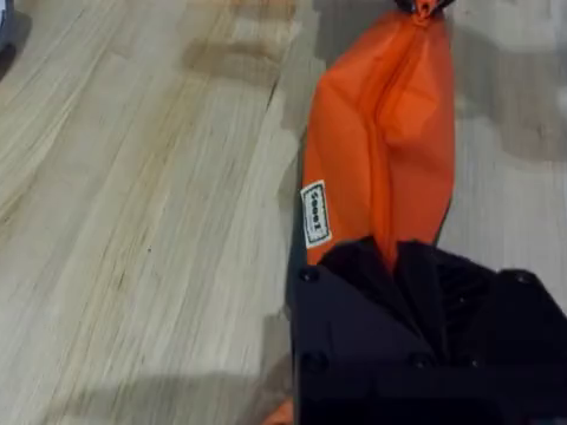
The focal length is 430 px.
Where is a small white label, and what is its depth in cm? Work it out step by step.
Position in the image: (315, 213)
Edges: (311, 183), (319, 245)
Size in pixels = √((319 - 311)² + (245 - 183)²) = 63 px
Physical size ≈ 3.5 cm
Distance = focal length × physical size / size in pixels = 430 × 3.5 / 63 = 23.9 cm
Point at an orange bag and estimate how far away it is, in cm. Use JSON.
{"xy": [384, 130], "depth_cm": 22.4}
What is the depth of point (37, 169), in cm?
29.0
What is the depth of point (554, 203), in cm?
30.9
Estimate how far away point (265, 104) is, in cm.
32.7
